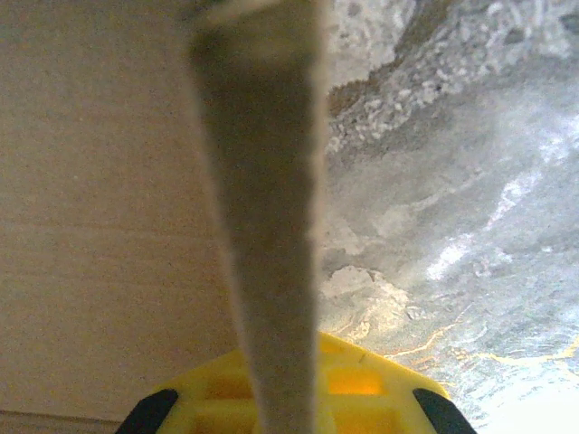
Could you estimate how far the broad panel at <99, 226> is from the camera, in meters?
roughly 0.079 m
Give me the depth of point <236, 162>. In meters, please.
roughly 0.061 m
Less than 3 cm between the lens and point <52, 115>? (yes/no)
no
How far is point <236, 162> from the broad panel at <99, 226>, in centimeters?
roughly 4.0 cm
